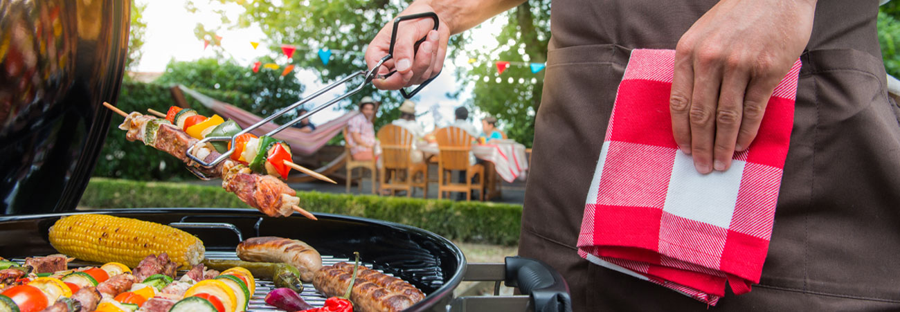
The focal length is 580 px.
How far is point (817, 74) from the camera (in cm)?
52.7
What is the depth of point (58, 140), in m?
0.670
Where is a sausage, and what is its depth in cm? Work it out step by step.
Position in the image: (383, 281)
Edge pixels: (335, 263), (424, 297)
Span in the image = sqrt((424 - 335)**2 + (297 - 263)**2) = 95 px
True span ~ 9.6 cm
Depth = focal length * true span / span in the image = 580 * 9.6 / 95 = 58.6 cm
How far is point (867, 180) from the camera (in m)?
0.528
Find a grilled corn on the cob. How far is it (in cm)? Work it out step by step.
Position in the image: (123, 239)
Edge pixels: (50, 234), (203, 248)
Span in the image = sqrt((203 - 50)**2 + (248 - 234)**2) = 154 px
True span ~ 17.6 cm
Depth = focal length * true span / span in the image = 580 * 17.6 / 154 = 66.3 cm
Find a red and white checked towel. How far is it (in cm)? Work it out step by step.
Position in the image: (682, 198)
Edge pixels: (657, 50), (704, 301)
Span in the image = sqrt((704 - 657)**2 + (301 - 50)**2) = 255 px
True span ~ 23.7 cm
Depth = focal length * true span / span in the image = 580 * 23.7 / 255 = 53.9 cm
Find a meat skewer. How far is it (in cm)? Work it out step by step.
Position in the image: (228, 169)
Edge pixels: (104, 104), (314, 218)
Span in the image = sqrt((314 - 104)**2 + (218 - 104)**2) = 239 px
True span ~ 24.1 cm
Depth = focal length * true span / span in the image = 580 * 24.1 / 239 = 58.5 cm
